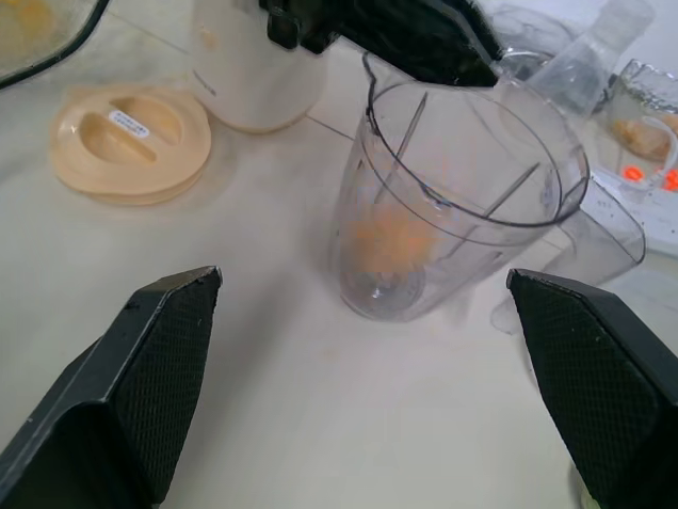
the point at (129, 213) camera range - 34.2 cm
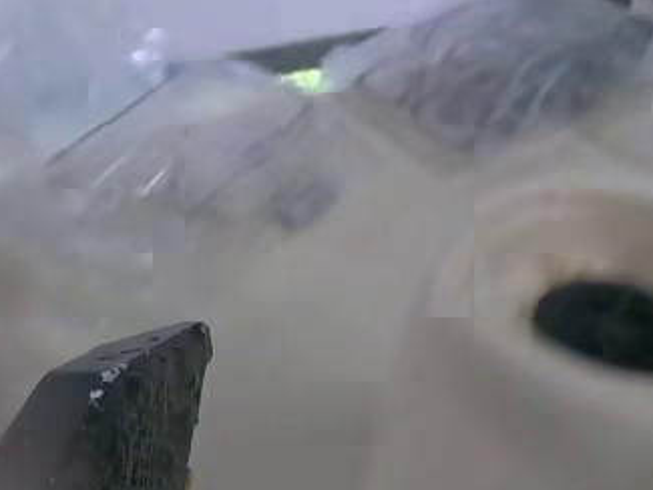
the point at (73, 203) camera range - 42.5 cm
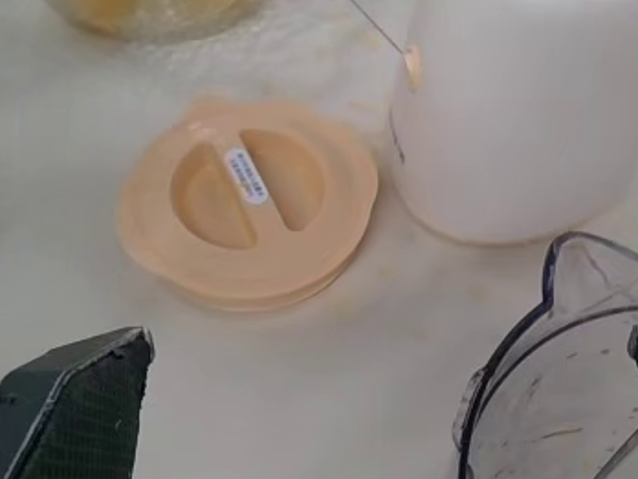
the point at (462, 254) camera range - 38.1 cm
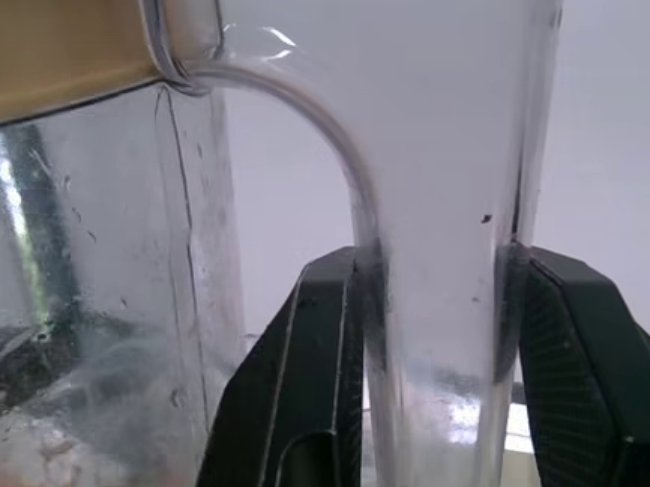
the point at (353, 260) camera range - 8.4 cm
